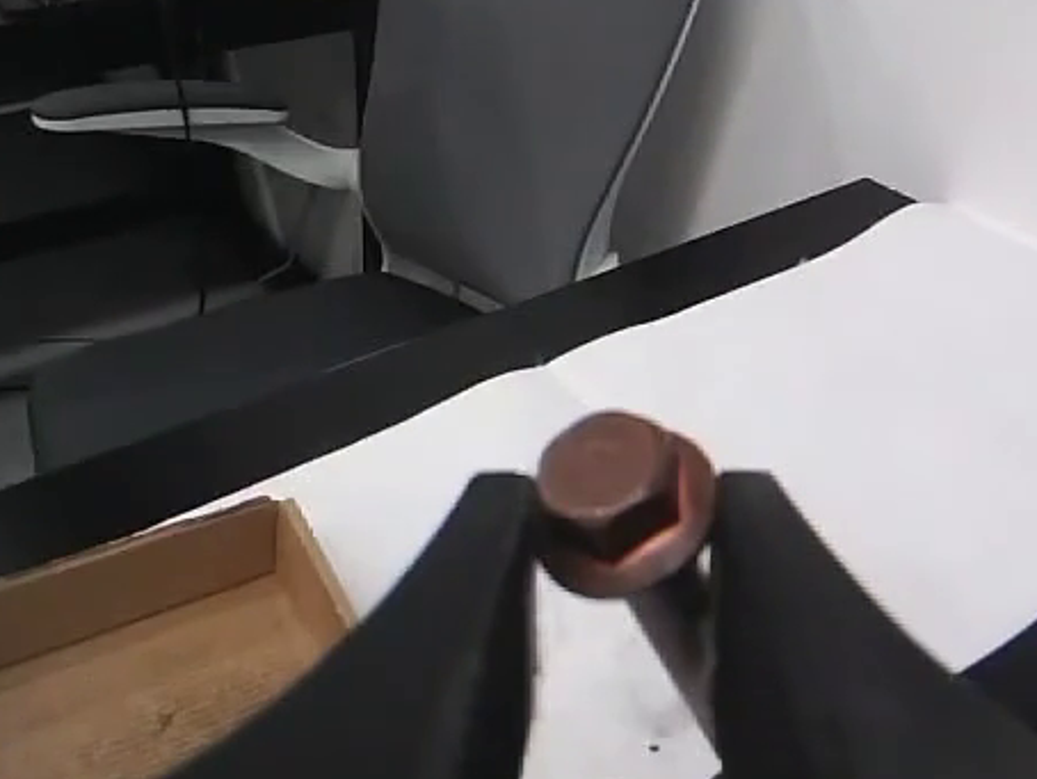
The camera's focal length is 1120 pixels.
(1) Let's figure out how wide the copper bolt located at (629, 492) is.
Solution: Best guess: 1.7 centimetres.
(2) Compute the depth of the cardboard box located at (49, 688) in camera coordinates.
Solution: I'd estimate 46.0 centimetres.
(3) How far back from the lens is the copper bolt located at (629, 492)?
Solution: The copper bolt located at (629, 492) sits about 10.8 centimetres away.
